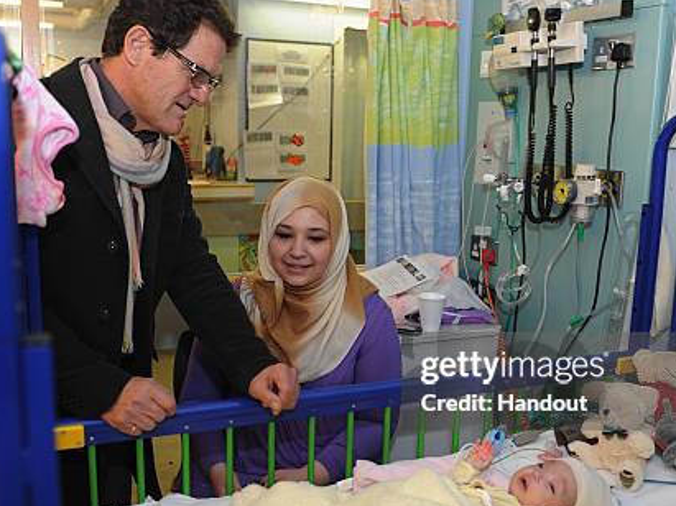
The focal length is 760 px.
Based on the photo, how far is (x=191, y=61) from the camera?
1.63 meters

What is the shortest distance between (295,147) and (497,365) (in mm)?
2265

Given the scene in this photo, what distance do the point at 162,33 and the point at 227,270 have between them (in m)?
2.62

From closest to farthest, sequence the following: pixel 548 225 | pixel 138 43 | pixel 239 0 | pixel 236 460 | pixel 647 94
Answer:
pixel 138 43 < pixel 236 460 < pixel 647 94 < pixel 548 225 < pixel 239 0

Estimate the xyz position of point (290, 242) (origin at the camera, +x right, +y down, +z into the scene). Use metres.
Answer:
(-0.14, -0.03, 2.25)

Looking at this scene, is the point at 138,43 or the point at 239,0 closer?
the point at 138,43

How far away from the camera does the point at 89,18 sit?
12.4 feet

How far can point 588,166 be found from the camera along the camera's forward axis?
2.81 metres

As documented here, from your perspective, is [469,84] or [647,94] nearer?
[647,94]

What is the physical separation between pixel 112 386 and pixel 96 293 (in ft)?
0.76

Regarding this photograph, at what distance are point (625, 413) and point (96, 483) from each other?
1.34 meters

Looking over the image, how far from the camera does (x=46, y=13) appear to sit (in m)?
3.67

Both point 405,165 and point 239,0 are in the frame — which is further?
point 239,0

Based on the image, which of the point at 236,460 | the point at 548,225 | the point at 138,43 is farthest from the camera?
the point at 548,225

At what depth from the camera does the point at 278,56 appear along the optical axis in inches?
157

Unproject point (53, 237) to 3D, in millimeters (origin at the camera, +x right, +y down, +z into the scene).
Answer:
(-602, -33, 1582)

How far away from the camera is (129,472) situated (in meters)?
1.86

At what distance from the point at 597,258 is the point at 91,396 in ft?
6.52

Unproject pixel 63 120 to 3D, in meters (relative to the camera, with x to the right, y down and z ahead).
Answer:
(-0.48, -0.23, 1.30)

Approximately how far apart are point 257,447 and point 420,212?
5.41 feet

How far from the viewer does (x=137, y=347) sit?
1.87 metres

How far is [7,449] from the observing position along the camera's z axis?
75 cm

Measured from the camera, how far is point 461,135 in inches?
138
